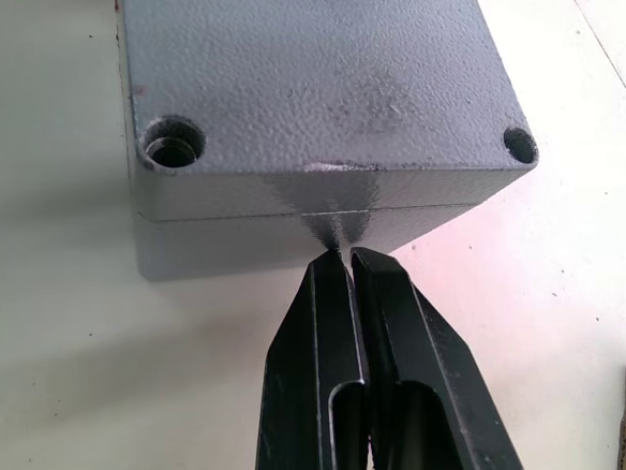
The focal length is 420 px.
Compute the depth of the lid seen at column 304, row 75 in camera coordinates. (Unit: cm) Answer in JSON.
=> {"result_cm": 6.7}
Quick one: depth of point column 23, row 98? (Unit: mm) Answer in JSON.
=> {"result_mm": 103}
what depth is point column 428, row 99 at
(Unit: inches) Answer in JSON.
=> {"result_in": 2.9}
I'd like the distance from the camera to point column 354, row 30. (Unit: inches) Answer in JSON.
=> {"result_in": 2.9}
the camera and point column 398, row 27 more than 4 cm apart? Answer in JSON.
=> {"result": true}
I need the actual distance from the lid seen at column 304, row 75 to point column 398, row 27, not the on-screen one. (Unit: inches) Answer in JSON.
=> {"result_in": 0.9}
